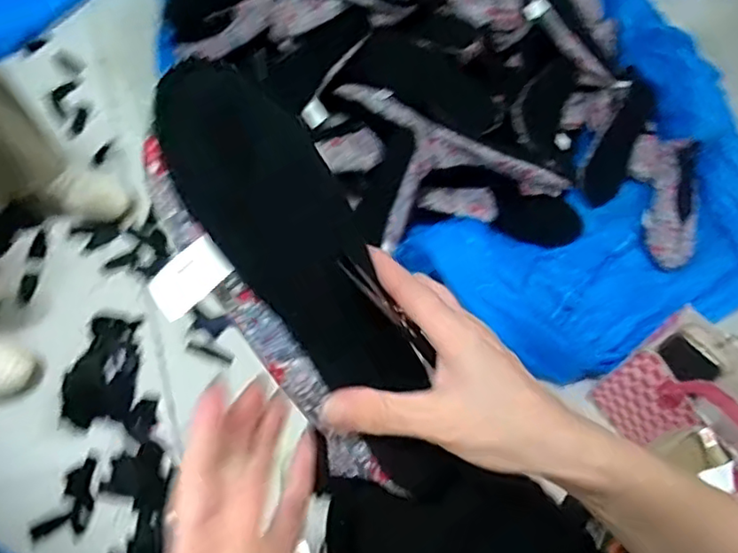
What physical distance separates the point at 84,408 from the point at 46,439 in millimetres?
59

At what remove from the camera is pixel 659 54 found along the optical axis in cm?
116.9

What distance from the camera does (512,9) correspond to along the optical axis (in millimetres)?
1022

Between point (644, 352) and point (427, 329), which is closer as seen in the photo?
point (427, 329)

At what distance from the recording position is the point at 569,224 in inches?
39.95

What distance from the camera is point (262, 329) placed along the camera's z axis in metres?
0.29

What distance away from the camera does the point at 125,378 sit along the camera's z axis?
913mm

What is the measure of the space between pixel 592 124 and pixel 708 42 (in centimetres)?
87.4

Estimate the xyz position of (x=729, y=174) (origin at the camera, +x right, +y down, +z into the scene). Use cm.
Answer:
(63.2, -17.9, 104.3)

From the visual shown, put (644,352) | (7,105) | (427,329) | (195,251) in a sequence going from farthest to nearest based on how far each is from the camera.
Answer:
(7,105)
(644,352)
(427,329)
(195,251)

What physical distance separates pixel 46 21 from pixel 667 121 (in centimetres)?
134.5

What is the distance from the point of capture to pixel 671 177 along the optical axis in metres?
1.06

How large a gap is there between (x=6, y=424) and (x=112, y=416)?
135 millimetres

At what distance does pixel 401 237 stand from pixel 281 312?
664mm

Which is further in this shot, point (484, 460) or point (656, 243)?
point (656, 243)

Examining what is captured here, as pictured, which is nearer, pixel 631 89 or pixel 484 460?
pixel 484 460

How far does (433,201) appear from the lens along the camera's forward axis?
101.2 cm

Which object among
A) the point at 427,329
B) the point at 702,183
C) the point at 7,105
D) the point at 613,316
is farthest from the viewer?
the point at 702,183

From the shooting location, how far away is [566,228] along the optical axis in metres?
1.02

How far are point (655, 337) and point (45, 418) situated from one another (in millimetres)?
847

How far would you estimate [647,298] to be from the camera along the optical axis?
3.226 ft

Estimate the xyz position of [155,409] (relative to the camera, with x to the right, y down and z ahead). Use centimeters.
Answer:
(-31.0, 19.4, 90.1)

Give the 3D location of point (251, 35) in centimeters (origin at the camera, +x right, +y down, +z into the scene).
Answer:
(-20.1, -41.5, 105.6)
